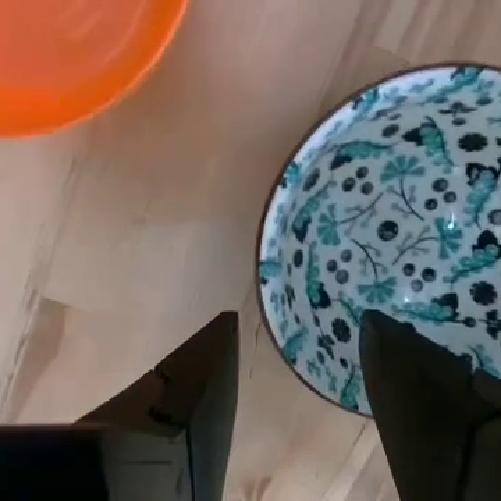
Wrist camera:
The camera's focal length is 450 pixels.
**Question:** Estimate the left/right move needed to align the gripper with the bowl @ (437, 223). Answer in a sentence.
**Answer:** For the fingers to line up with the bowl @ (437, 223), the hand should shift 6.4cm to the right.

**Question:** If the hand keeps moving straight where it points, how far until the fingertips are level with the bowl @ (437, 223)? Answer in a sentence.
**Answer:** Only counting the approach direction, the bowl @ (437, 223) is forward of the fingertip plane by 8.8cm.

